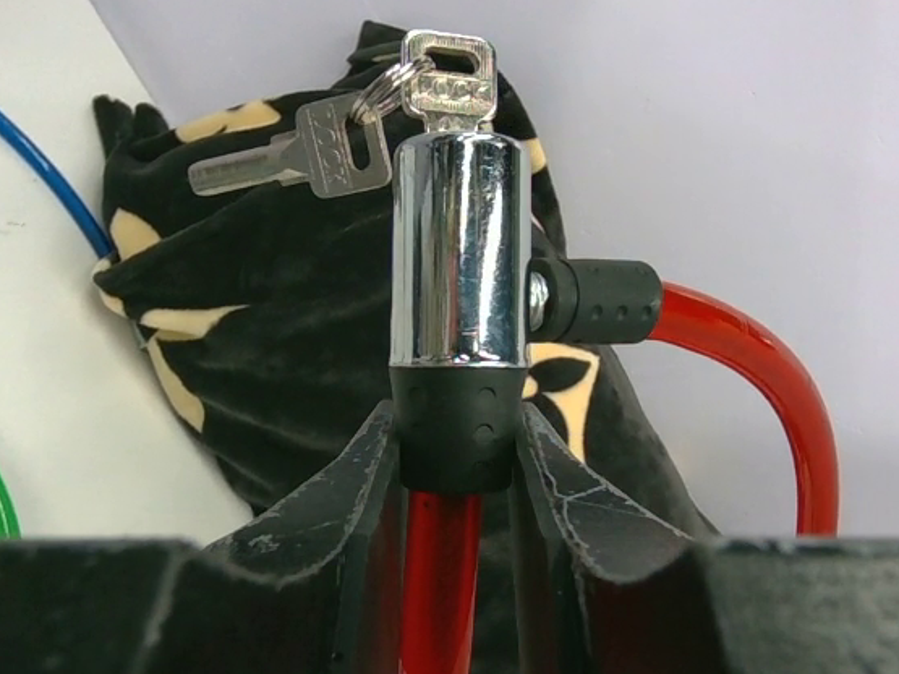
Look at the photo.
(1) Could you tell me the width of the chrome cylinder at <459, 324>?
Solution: Just about 0.023 m.
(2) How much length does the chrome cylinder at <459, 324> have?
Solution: That's around 0.038 m.
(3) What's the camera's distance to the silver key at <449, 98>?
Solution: It's about 0.128 m away.
